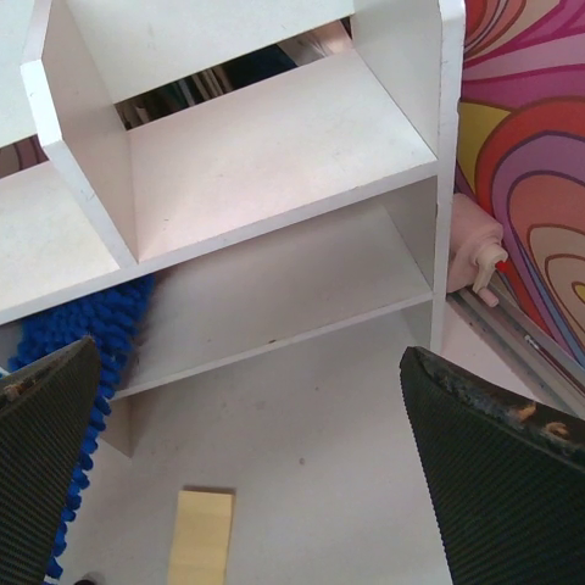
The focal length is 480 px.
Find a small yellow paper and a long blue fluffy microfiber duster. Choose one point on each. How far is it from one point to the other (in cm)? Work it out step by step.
Small yellow paper: at (202, 523), depth ~ 42.9 cm
Long blue fluffy microfiber duster: at (107, 316), depth ~ 35.6 cm
Gap across the image ~ 19.8 cm
Depth gap = 42.9 - 35.6 = 7.3 cm
Total distance = sqrt(gap across the image**2 + depth gap**2) = sqrt(19.8**2 + 7.3**2) = 21.1 cm
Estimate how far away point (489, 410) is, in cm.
9.6
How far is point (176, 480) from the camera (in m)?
0.464
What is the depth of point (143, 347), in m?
0.413
